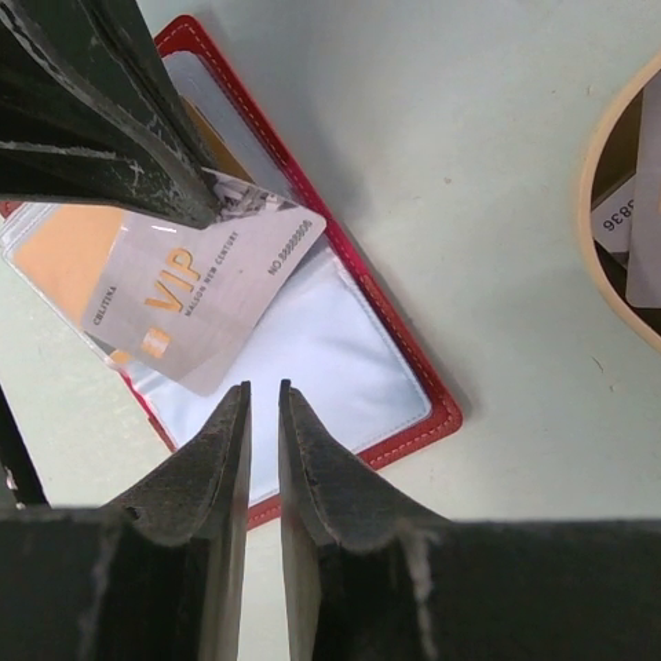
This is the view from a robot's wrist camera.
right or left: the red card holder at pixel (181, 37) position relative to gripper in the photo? left
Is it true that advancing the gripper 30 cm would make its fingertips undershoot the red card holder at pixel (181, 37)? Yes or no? no
